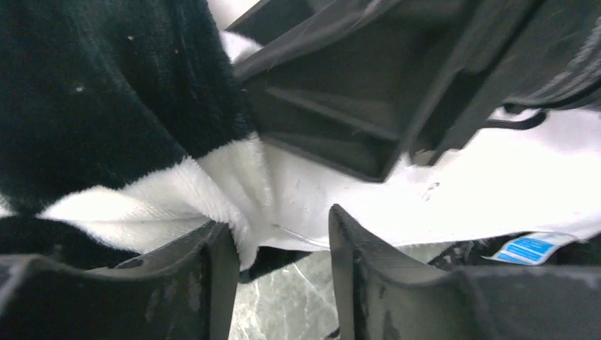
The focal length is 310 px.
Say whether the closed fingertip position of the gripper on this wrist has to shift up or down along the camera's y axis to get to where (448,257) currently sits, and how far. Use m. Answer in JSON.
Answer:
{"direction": "down", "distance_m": 0.093}

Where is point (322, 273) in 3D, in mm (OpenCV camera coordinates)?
(26, 115, 348)

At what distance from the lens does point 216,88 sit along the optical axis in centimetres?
11.5

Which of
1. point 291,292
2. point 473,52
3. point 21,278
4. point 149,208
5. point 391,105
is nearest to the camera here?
point 21,278

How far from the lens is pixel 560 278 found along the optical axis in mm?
34

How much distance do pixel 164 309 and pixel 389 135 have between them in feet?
0.278

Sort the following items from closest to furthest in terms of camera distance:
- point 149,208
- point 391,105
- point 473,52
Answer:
point 473,52
point 391,105
point 149,208

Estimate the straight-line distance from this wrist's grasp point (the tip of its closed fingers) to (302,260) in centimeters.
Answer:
21.0

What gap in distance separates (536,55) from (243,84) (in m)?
0.090

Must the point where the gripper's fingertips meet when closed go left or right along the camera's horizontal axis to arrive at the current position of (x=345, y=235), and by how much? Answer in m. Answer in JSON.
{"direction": "right", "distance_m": 0.021}

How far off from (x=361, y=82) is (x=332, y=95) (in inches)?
0.42

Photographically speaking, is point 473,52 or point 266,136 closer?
point 473,52

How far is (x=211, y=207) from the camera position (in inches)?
5.05

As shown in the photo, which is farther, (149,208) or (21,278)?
(149,208)

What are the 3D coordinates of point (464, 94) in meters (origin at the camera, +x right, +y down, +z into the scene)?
(0.052, -0.025, 0.097)

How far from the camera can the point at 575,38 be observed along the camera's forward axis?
0.090 m

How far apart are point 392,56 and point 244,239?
0.094m

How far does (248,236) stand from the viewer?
140 millimetres

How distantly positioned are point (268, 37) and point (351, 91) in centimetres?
5.2

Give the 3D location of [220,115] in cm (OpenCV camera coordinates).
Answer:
(-3.1, -2.2, 11.9)

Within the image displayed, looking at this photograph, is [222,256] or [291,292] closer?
[222,256]

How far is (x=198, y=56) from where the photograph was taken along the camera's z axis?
0.117 meters

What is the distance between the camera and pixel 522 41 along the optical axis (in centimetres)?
8.0

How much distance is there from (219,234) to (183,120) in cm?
5.3

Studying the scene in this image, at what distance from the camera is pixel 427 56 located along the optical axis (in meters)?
0.086

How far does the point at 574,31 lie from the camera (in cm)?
8.7

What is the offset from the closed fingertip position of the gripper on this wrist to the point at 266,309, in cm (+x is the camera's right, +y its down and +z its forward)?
(-2.9, 13.0, 17.9)
